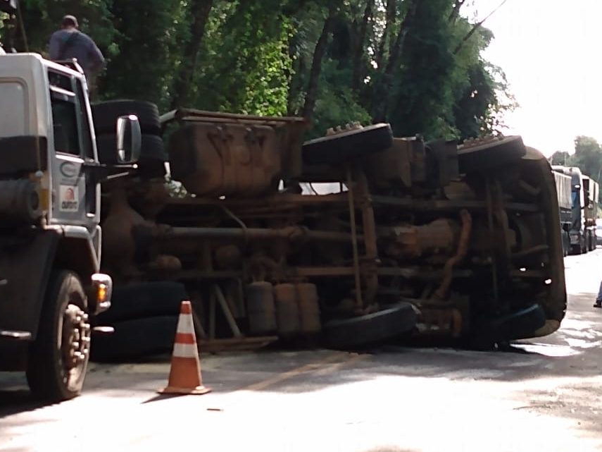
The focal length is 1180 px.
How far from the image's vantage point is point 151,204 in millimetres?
11992

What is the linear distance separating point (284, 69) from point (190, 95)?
27.1 ft

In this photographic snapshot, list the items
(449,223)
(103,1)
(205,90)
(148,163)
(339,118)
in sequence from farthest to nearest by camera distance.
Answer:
(339,118) > (205,90) > (103,1) > (449,223) > (148,163)

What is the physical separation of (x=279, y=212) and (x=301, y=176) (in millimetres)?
528

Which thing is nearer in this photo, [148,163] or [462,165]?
[148,163]

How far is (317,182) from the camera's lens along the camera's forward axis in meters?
13.7

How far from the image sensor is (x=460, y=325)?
533 inches

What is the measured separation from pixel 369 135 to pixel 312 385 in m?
4.06

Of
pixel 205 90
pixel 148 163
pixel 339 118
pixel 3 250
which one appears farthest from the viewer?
pixel 339 118

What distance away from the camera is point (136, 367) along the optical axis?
11.0 meters

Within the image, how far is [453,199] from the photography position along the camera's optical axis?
1426 centimetres

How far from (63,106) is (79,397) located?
86.2 inches

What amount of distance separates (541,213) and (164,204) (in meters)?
4.93

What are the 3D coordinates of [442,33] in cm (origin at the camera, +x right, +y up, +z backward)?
(431, 585, -3592)

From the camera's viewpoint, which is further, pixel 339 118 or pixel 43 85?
pixel 339 118

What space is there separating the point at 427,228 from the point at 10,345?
6639 millimetres

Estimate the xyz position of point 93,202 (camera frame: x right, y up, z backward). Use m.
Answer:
(-1.63, 0.18, -9.24)

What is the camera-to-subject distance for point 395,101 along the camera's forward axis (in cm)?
3677

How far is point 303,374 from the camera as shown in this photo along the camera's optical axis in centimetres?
1049

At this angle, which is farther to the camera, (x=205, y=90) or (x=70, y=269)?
(x=205, y=90)

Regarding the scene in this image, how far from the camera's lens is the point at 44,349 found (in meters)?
8.19

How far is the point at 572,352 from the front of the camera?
44.7 feet

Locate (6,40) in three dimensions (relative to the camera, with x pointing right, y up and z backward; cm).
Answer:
(-453, 285, -1804)
